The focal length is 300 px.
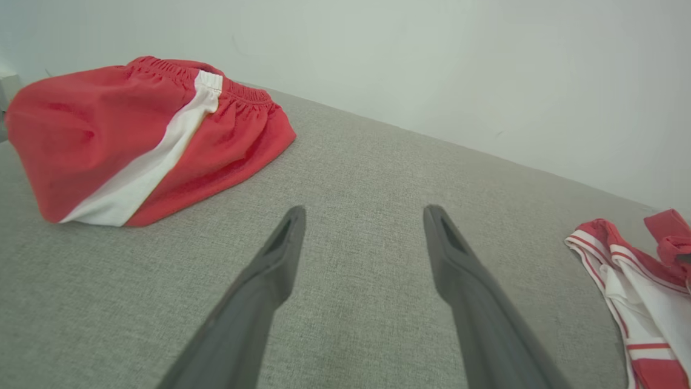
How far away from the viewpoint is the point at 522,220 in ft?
1.023

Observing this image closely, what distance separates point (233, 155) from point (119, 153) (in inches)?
3.08

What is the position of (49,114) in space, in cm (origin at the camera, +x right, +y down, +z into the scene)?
(-18.4, -5.0, 18.3)

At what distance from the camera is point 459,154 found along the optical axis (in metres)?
0.428

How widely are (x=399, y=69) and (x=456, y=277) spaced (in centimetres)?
59.2

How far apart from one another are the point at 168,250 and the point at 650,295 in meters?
0.376

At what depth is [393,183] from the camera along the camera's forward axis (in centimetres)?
30.7

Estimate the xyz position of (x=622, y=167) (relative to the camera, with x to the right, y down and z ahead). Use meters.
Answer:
(0.636, -0.063, 0.621)

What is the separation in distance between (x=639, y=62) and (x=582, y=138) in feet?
0.547

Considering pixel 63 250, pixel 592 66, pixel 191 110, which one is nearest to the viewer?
pixel 63 250

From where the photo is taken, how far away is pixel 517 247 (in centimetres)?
27.0

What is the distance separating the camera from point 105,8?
612 mm

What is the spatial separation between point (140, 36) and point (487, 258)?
781mm

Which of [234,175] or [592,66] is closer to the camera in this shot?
[234,175]

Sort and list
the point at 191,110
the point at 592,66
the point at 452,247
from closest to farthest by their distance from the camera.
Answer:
the point at 452,247 < the point at 191,110 < the point at 592,66

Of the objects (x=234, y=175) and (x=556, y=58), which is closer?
(x=234, y=175)

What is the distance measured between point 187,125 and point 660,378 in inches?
15.45

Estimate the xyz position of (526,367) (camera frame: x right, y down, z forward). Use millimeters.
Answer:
(36, 35, 54)

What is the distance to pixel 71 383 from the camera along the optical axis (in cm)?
13.8

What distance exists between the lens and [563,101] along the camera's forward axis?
0.577m

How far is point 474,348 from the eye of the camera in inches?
2.56

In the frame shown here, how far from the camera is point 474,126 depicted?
62.9 cm

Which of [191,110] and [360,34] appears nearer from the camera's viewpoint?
[191,110]
